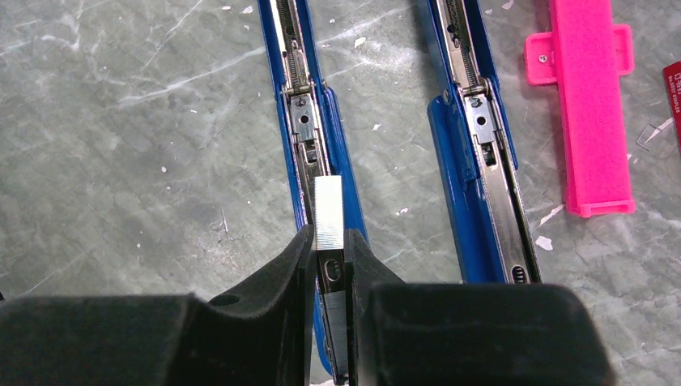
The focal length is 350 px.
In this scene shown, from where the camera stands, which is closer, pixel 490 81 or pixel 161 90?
pixel 490 81

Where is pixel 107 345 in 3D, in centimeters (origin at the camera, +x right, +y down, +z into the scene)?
(-2.1, 1.4, 3.1)

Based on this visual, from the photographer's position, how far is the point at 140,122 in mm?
201

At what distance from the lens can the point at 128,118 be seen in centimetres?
20.2

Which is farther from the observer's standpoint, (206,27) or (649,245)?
(206,27)

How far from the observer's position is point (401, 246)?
18.3cm

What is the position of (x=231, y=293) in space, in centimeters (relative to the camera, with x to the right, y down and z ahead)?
(-2.5, 2.3, 8.0)

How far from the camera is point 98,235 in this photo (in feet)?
0.652

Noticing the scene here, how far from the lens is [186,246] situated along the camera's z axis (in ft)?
0.635

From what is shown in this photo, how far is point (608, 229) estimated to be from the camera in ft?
0.573

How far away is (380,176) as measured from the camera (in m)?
0.187

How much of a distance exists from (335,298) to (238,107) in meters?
0.117

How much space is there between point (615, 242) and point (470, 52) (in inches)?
4.76

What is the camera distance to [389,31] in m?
0.192

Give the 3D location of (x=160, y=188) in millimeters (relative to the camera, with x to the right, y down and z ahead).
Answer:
(-101, -3, 197)

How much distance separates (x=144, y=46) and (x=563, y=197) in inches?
9.68

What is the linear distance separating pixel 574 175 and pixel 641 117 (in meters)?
0.054

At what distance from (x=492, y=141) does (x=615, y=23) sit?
0.104 metres

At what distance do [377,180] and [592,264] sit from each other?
0.383 feet

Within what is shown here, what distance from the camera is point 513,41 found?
0.608ft

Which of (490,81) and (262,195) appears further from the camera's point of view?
(262,195)
